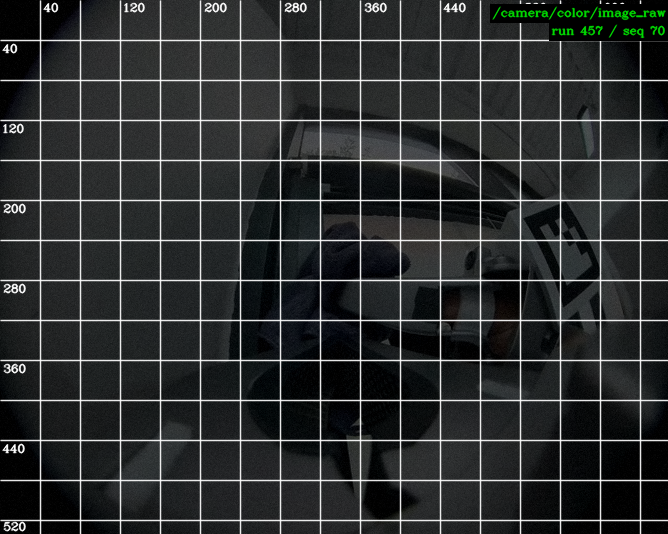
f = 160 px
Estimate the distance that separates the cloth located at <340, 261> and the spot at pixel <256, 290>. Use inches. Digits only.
3.5
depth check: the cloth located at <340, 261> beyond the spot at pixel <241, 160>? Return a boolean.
False
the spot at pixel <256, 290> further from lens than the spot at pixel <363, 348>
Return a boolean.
True
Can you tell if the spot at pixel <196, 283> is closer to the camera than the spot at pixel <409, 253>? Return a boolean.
True
